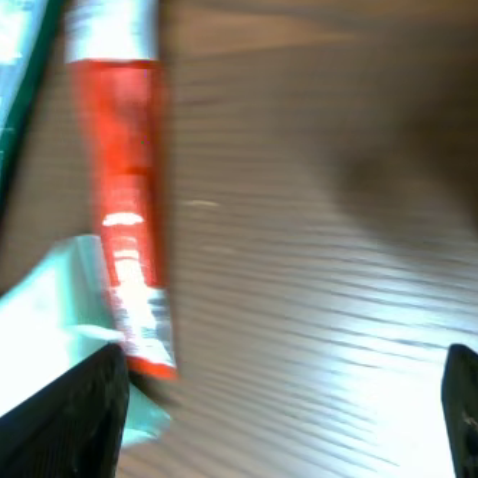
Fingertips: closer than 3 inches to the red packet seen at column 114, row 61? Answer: nope
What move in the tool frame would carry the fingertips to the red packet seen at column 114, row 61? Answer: left by 2.3 inches; up by 2.1 inches; forward by 3.9 inches
